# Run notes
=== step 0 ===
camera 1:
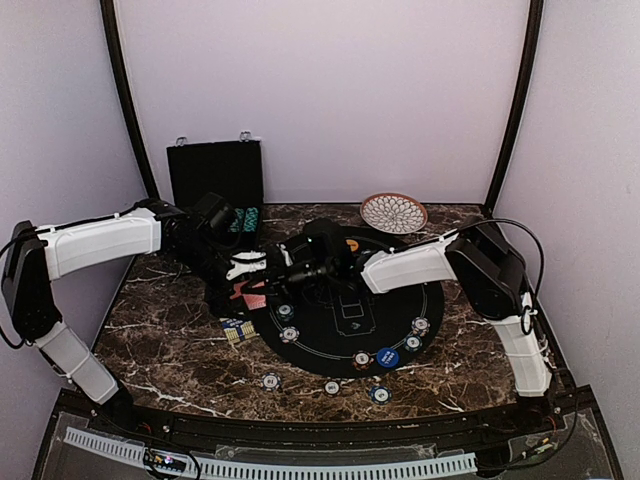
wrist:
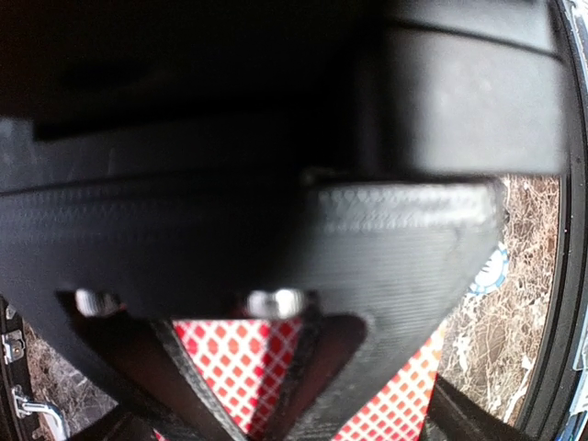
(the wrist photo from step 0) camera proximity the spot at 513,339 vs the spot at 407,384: the spot at 407,384
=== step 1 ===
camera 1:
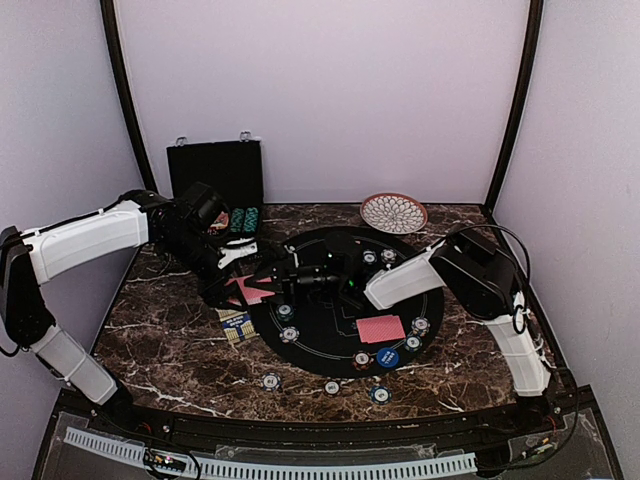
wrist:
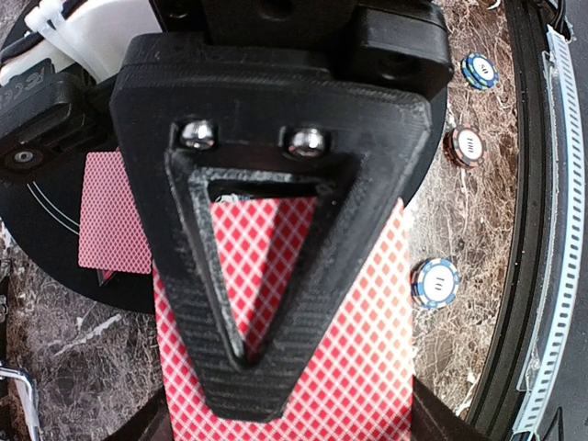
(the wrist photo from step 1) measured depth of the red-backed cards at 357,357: 7.0 cm
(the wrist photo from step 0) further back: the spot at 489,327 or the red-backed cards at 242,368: the spot at 489,327
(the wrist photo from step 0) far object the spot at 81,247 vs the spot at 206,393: the spot at 206,393
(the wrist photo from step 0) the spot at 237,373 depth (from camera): 6.6 cm
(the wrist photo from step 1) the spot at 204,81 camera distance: 5.2 cm
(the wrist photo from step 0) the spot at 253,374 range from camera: 6.6 cm
